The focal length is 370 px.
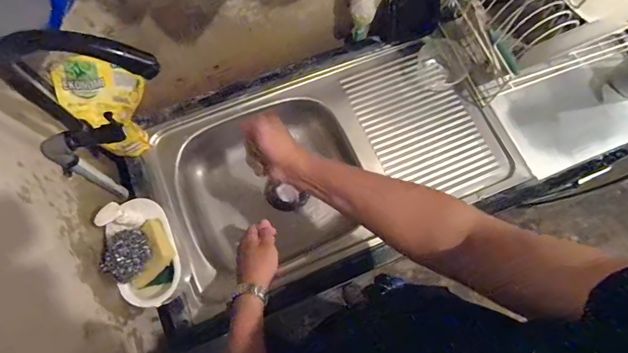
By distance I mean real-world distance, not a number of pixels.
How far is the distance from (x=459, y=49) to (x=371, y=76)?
0.21 m

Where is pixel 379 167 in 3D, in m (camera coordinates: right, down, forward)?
(0.138, -0.019, 0.787)

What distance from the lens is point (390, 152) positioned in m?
0.93

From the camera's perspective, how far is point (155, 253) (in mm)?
639

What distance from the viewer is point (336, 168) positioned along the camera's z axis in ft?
1.80

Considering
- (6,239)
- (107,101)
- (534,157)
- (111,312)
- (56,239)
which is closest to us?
(6,239)

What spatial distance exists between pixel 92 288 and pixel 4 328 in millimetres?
177

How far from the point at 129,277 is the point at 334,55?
0.65 metres

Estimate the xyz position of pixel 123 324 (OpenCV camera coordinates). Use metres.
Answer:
(-0.313, 0.243, 0.613)

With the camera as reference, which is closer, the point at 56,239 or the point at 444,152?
the point at 56,239

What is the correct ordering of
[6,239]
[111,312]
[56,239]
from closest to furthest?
[6,239], [56,239], [111,312]

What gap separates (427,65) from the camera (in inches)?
34.29

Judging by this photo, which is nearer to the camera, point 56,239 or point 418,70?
point 56,239

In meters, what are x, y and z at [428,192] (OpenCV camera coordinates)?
(0.151, 0.021, 0.491)

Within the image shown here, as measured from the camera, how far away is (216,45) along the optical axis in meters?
0.82

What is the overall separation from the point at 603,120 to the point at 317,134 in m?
0.65

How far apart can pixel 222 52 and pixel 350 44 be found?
0.30 meters

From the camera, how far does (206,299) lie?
710 mm

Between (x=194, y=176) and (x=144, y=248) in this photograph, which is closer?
(x=144, y=248)

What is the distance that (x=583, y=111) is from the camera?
85.3 centimetres

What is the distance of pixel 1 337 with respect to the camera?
38.6 cm

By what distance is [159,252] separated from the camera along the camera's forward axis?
643 mm

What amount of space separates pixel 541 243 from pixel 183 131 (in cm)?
70.8
